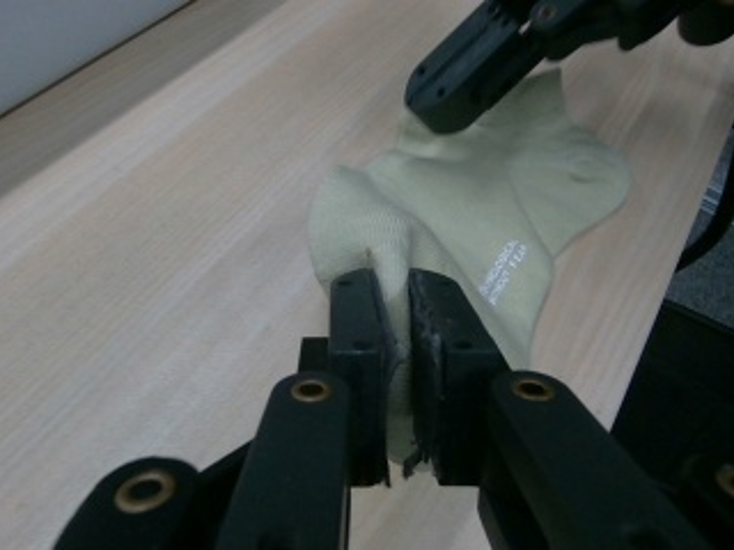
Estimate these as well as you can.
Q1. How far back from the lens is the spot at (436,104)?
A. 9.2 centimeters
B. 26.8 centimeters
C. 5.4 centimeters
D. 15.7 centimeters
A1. D.

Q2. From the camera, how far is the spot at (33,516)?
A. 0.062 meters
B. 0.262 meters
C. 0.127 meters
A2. C.

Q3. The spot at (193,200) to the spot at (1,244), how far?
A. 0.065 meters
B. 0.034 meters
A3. A.

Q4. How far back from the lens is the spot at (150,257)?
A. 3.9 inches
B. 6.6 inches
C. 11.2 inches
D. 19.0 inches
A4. B.

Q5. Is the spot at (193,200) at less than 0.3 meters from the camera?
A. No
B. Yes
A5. B.

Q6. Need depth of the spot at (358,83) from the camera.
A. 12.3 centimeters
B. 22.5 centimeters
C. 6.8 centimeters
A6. B.

